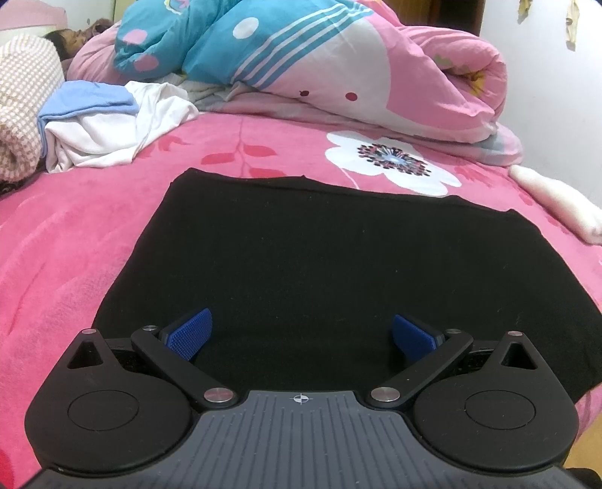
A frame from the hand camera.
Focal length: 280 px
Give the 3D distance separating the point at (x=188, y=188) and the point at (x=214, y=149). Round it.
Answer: 15 centimetres
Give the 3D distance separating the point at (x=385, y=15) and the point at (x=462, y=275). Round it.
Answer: 73 centimetres
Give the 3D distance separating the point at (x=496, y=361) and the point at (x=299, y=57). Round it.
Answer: 51 centimetres
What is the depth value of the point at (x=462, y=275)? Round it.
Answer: 21 centimetres
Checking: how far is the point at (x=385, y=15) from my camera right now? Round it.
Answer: 54 centimetres
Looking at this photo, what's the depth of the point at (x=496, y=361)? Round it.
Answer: 7 centimetres
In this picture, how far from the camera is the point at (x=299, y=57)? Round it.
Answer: 41 centimetres
